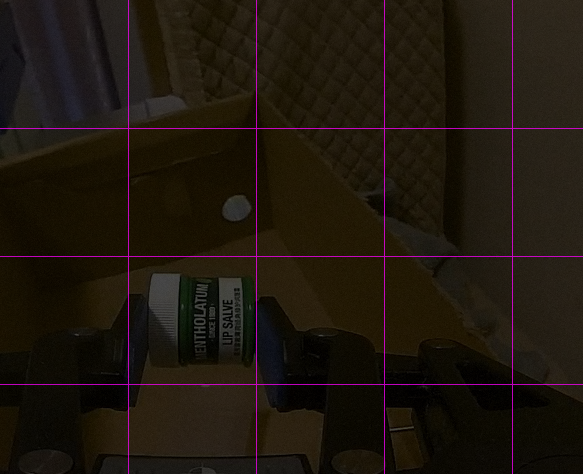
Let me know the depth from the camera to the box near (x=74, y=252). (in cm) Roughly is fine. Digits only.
40
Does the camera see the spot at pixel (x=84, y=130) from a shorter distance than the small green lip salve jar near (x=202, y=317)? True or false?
False.
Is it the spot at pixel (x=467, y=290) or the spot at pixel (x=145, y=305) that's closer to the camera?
spot at pixel (x=145, y=305)
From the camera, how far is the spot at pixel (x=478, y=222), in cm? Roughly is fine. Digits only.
95
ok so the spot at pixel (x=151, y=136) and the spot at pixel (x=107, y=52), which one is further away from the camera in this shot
spot at pixel (x=107, y=52)
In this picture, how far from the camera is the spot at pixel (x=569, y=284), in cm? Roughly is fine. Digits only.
76
